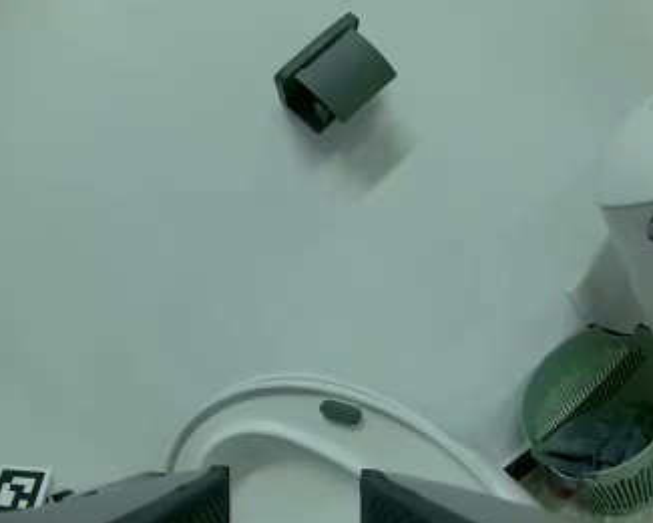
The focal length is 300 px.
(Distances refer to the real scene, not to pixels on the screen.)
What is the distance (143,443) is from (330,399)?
2.240ft

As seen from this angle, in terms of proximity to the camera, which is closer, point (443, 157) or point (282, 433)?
point (282, 433)

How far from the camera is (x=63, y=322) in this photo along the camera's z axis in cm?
59.8

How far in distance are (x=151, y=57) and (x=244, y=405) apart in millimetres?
728

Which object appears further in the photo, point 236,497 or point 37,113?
point 37,113

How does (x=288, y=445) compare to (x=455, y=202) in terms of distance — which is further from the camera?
(x=455, y=202)

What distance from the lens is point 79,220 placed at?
58.3 cm

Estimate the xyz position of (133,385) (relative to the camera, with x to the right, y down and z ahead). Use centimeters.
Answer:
(-47.6, 29.2, 61.6)

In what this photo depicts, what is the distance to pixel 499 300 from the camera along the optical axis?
0.625 meters

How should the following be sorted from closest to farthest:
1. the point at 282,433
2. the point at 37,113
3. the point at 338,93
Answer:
the point at 282,433 → the point at 338,93 → the point at 37,113

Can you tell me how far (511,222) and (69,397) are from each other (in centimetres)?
119.1

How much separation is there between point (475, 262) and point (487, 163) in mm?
205

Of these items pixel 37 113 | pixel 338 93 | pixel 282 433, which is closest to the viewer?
pixel 282 433

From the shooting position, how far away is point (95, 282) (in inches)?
23.43

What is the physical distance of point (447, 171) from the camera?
60.3 cm

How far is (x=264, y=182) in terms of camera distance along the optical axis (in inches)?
23.38

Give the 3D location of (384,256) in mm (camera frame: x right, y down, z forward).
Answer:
(116, -11, 611)

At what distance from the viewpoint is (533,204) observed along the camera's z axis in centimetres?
61.4

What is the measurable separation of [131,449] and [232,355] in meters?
0.446

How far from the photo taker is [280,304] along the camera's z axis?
612mm

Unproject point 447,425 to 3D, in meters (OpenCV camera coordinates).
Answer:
(0.300, 0.380, 0.642)

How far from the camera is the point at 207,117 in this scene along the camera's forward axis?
1.901ft

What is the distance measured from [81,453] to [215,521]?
3.218 ft
